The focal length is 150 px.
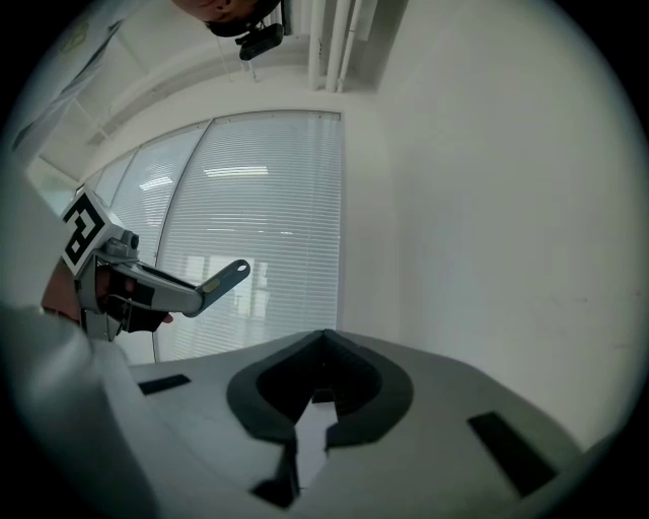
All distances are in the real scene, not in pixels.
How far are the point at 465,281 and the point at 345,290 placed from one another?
0.450 m

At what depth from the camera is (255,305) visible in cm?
65.3

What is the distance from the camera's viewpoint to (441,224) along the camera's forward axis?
42.9cm

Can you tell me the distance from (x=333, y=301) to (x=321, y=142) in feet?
3.059

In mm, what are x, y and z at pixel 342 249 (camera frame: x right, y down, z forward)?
(83, -38, 706)

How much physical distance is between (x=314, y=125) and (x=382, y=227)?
844 millimetres

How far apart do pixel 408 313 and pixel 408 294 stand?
0.268ft

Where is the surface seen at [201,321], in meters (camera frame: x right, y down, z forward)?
(-0.617, 0.321, 0.615)

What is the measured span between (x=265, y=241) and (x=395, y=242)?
63.4 centimetres

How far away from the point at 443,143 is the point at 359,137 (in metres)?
0.621

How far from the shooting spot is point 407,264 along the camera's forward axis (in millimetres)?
626

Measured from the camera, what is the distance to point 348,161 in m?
0.782

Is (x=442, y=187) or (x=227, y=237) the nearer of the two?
(x=442, y=187)

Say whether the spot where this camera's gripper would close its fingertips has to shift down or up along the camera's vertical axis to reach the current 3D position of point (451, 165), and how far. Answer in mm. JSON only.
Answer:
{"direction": "up", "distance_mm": 346}

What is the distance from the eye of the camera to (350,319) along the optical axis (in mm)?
638

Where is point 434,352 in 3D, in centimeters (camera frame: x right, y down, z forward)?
(35.8, 30.7, 38.9)

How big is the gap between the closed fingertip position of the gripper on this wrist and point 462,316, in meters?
0.447

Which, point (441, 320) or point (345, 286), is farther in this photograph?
point (345, 286)

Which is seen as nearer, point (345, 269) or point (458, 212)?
point (458, 212)

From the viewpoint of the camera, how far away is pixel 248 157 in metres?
0.775

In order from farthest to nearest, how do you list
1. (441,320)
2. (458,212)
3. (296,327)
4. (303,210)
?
(303,210) → (296,327) → (441,320) → (458,212)

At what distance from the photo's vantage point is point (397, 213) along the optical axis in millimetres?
728

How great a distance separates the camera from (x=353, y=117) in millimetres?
863

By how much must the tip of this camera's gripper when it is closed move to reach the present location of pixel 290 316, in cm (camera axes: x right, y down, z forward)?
(-14.5, 21.2, 55.0)

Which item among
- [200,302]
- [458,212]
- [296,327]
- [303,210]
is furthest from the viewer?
[303,210]

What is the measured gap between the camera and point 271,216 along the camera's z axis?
0.725 metres

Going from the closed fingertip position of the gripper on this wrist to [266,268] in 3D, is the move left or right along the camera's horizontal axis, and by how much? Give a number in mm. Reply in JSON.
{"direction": "left", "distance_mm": 263}
